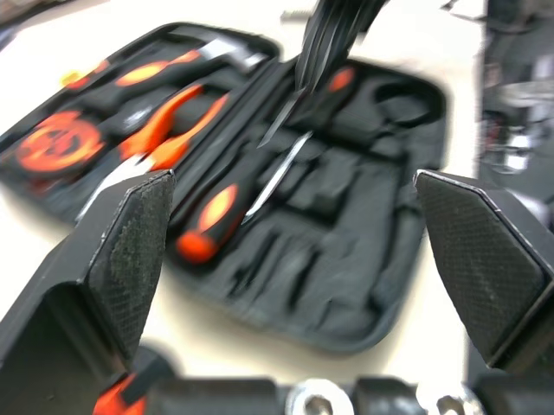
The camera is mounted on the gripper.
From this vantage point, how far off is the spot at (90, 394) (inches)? 2.4 in.
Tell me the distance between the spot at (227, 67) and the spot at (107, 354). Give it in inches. 11.5 in.
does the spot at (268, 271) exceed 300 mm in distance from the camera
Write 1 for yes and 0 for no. 0
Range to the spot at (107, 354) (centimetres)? 6.5 cm.
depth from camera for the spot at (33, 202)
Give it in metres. 0.227 m.
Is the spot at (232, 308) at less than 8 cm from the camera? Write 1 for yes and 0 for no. 0
